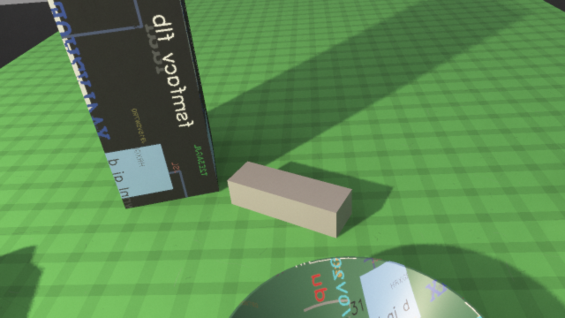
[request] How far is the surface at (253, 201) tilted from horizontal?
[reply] approx. 90°
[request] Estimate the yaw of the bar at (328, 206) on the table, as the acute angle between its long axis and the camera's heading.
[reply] approx. 57°
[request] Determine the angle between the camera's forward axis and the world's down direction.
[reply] approx. 56°
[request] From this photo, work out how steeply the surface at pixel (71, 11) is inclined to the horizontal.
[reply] approx. 90°
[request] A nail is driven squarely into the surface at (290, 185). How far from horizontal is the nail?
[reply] approx. 90°
